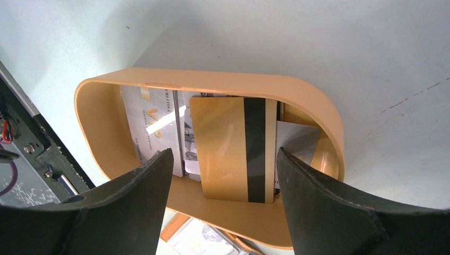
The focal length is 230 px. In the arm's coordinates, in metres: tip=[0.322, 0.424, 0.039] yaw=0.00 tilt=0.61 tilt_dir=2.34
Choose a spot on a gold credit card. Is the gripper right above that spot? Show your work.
Gold credit card: pixel (233, 120)
Where the gripper would land: (229, 148)
Error right in the image: about 0.003 m
Error up in the image: about 0.021 m
Image right, in the arm's axes = (cos(yaw), sin(yaw)) = (cos(0.00), sin(0.00)) = (1.000, 0.000)
Image up, in the arm's axes = (-sin(yaw), cos(yaw)) = (0.000, 1.000)
Move = error right * image right + error up * image up = 0.003 * (1.000, 0.000) + 0.021 * (0.000, 1.000) = (0.003, 0.021) m
New position = tip + move = (0.322, 0.424) + (0.003, 0.021) = (0.325, 0.445) m
Length of the move = sqrt(0.003^2 + 0.021^2) = 0.021 m
Lined up (within 0.02 m)? 0.021 >= 0.02, so no
